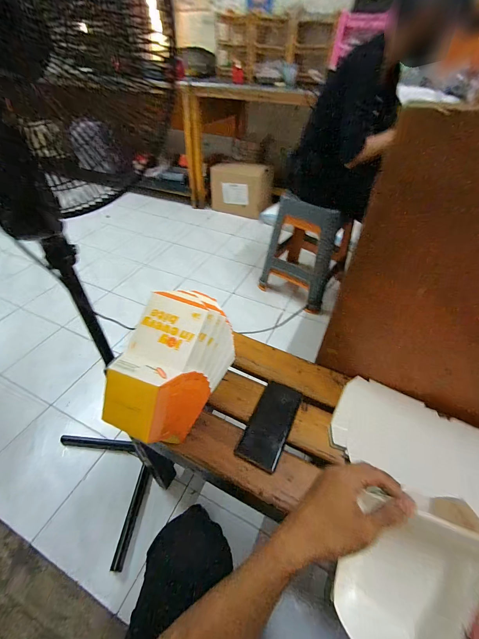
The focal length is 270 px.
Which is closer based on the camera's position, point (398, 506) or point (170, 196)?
point (398, 506)

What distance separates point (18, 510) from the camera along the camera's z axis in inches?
32.61

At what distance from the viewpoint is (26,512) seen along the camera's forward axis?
0.825 metres

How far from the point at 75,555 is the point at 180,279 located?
1.351 m

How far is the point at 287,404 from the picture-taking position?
1.786 feet

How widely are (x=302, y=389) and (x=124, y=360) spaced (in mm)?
355

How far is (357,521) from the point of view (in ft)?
0.897

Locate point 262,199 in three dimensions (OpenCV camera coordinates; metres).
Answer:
(0.182, -0.937, 2.148)

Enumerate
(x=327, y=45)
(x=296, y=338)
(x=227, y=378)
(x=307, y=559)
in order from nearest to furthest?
(x=307, y=559) → (x=227, y=378) → (x=296, y=338) → (x=327, y=45)

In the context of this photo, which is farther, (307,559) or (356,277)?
(356,277)

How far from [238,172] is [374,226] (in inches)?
73.91

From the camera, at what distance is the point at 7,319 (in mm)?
1420

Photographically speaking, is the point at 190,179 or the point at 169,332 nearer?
the point at 169,332

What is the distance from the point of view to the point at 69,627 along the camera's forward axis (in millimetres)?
653

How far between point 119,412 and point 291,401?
1.047 ft

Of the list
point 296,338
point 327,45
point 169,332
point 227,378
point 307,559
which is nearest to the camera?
point 307,559

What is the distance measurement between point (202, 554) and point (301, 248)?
5.402 ft

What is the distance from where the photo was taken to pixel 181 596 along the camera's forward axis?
0.376 metres

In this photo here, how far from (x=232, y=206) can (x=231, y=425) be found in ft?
6.971

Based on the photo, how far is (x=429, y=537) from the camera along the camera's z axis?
28.8 cm

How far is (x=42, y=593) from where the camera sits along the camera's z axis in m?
0.703

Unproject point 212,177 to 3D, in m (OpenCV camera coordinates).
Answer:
(-0.223, -1.181, 2.283)

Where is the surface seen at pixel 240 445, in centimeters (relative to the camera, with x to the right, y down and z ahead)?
(0.1, 22.9, 49.9)
